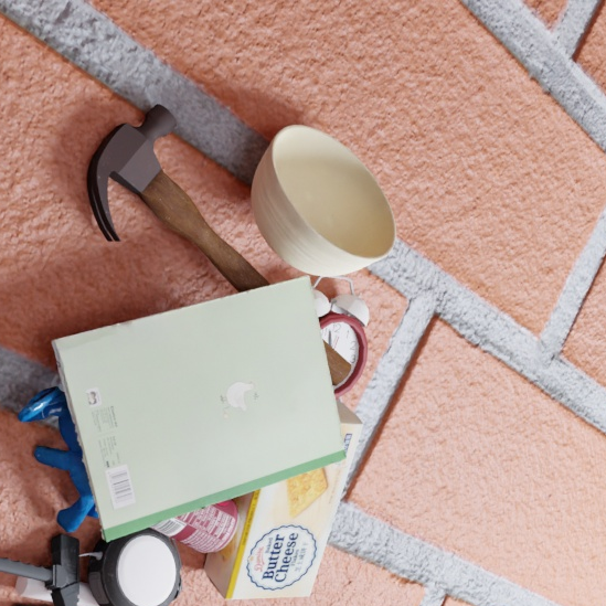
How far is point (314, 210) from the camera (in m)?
0.911
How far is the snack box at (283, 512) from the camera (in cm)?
102.2
